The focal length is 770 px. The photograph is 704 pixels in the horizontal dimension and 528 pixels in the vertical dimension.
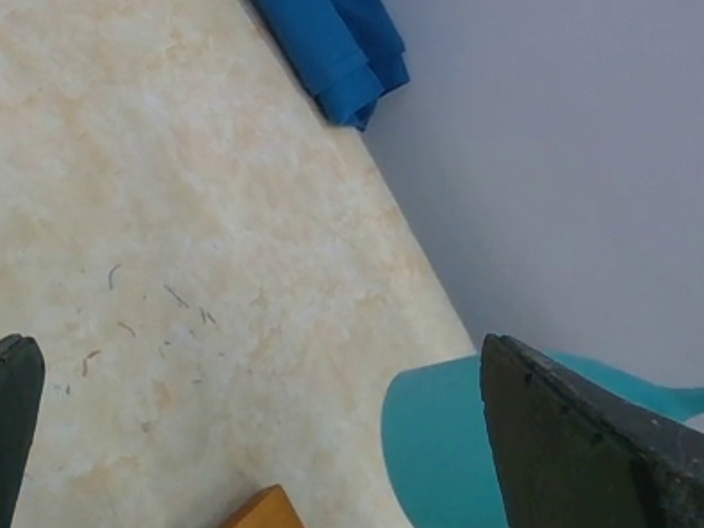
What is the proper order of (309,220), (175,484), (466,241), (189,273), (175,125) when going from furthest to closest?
(466,241) > (309,220) > (175,125) > (189,273) > (175,484)

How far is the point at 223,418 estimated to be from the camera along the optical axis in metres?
0.53

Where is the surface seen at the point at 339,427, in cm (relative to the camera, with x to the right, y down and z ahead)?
(-1.2, 13.1, 62.3)

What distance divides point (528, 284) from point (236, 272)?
1.379 feet

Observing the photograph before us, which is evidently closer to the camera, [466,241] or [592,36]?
[592,36]

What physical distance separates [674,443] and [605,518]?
0.01m

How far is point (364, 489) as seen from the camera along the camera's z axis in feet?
2.02

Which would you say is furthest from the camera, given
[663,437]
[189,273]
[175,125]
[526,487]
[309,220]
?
[309,220]

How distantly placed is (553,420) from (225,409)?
17.27 inches

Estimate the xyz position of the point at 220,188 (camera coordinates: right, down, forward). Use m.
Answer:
(-0.110, -0.062, 0.626)

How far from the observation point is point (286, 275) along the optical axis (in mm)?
649

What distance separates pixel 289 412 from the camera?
583 millimetres

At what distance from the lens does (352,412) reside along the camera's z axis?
0.64 m

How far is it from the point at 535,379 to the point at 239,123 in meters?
0.59

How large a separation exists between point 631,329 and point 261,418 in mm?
478

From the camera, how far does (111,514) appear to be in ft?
1.41

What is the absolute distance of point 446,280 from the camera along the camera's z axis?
3.104 ft

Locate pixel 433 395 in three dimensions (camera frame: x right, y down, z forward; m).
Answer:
(0.036, 0.060, 0.359)

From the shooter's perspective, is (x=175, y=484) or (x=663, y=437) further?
(x=175, y=484)

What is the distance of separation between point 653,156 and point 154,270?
1.756 ft

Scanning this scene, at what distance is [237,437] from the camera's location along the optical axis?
532 millimetres

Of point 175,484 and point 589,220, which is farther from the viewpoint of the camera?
point 589,220

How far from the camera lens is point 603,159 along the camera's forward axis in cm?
83.7
